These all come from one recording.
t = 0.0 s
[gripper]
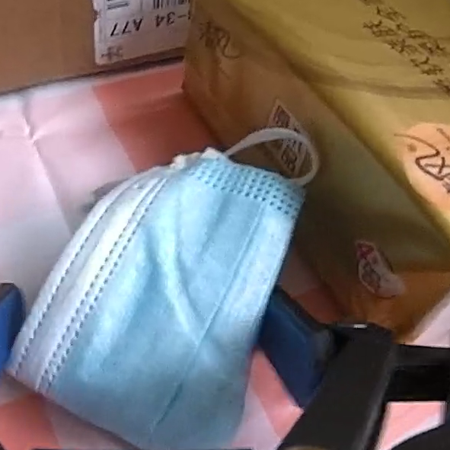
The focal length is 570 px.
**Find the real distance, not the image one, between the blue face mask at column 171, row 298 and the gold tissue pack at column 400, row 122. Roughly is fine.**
74 millimetres

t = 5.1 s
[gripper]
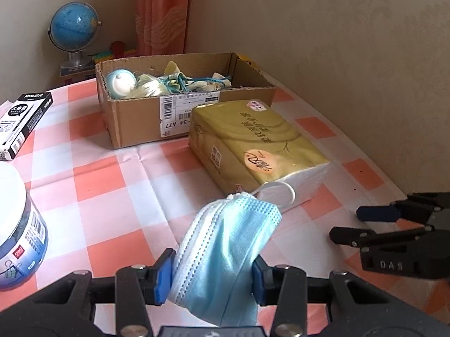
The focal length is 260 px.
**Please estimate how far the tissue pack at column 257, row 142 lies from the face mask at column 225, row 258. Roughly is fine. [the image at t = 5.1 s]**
145 millimetres

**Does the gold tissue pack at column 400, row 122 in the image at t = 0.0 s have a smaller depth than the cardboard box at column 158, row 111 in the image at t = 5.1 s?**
yes

